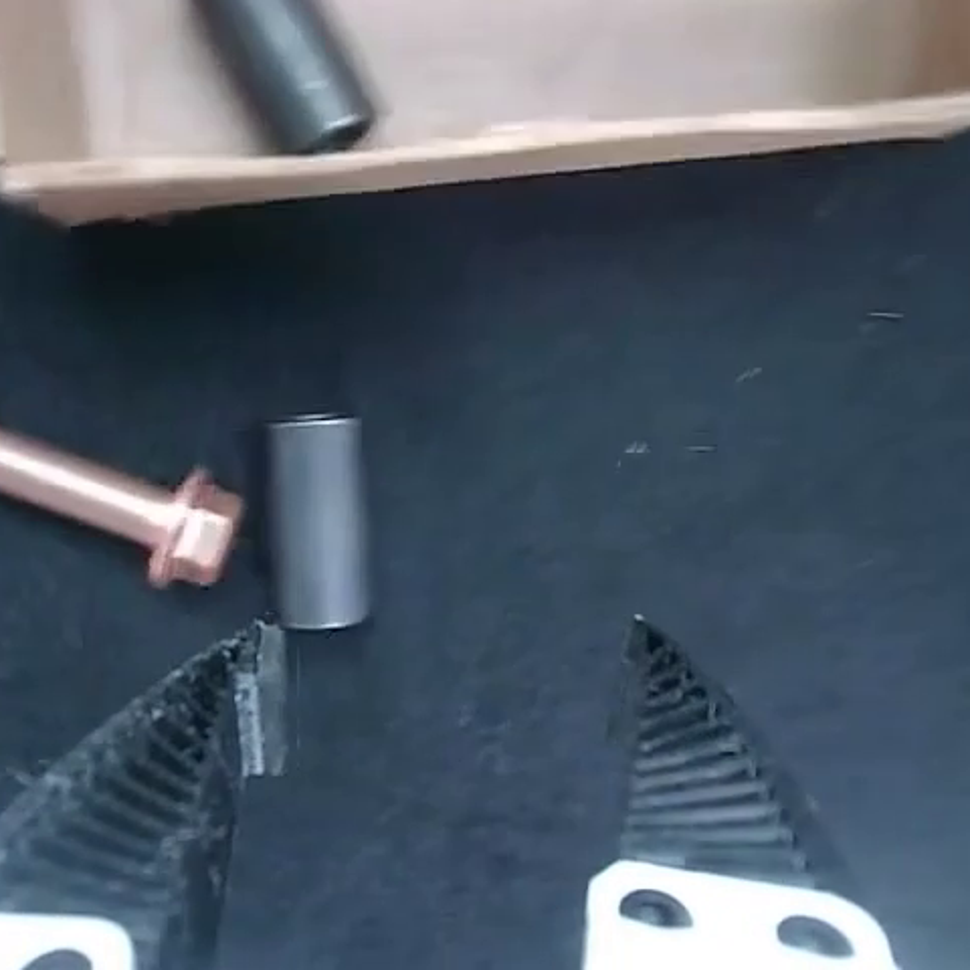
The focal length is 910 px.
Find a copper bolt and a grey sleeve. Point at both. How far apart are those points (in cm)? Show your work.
Copper bolt: at (19, 469), depth ≈ 15.2 cm
Grey sleeve: at (316, 520), depth ≈ 15.2 cm
Gap across the image ≈ 5.0 cm
Depth gap = 15.2 - 15.2 = 0.0 cm
Total distance = √(gap across the image² + depth gap²) = √(5.0² + 0.0²) = 5.0 cm
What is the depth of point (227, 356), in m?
0.156
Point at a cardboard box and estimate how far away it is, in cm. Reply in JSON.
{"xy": [423, 160], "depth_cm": 11.1}
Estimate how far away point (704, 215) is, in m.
0.151
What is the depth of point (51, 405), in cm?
15.7
